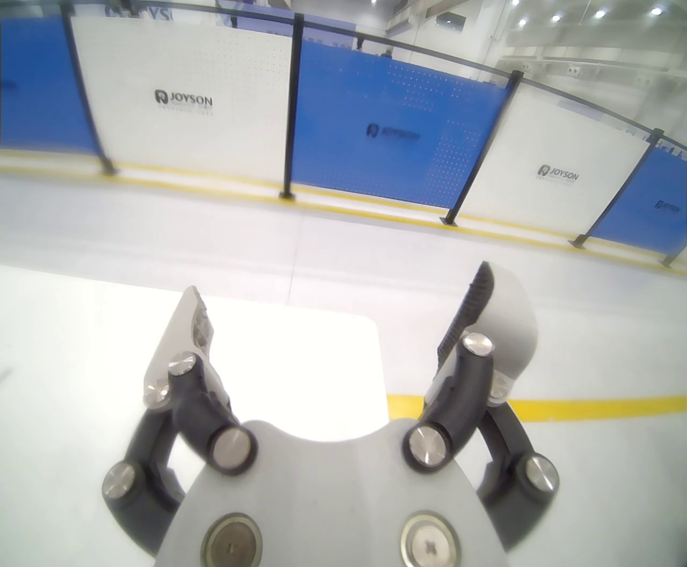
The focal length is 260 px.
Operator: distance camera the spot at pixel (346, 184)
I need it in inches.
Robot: 82.0 in
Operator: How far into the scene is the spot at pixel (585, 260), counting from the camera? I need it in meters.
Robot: 2.147 m
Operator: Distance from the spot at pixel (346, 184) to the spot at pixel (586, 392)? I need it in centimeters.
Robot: 196.1 cm
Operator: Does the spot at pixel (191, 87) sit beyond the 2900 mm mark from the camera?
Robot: no
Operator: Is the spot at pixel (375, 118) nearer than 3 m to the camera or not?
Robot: yes
